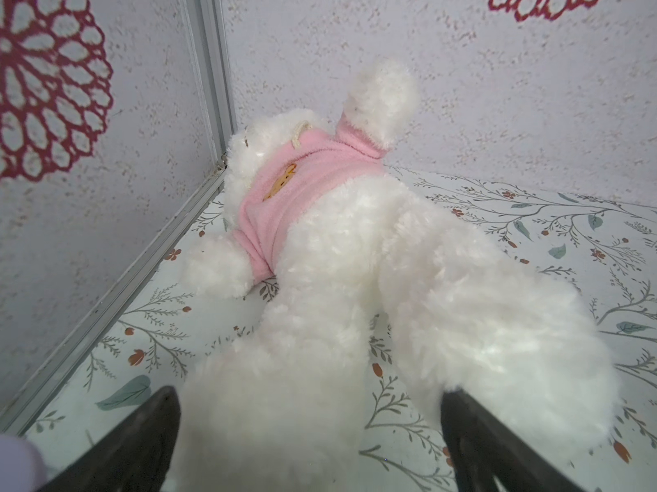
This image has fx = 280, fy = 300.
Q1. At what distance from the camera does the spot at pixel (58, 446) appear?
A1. 16.0 centimetres

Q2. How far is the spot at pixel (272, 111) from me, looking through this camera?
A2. 42.5 centimetres

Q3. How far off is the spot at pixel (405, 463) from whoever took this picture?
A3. 16.7 centimetres

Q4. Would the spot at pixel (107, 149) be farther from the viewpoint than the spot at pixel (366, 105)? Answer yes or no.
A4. Yes

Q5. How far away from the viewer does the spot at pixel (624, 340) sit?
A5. 23.3 centimetres

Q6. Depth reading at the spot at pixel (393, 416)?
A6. 18.3 centimetres

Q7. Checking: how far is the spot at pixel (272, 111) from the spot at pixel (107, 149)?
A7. 23.4 centimetres

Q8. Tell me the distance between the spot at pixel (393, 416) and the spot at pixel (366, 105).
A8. 18.7 centimetres

